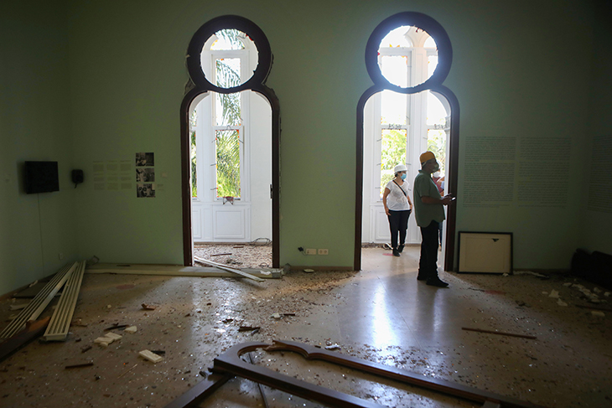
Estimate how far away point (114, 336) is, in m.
3.094
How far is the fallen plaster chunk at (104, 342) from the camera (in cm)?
300.4
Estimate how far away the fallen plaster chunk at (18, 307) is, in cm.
370.0
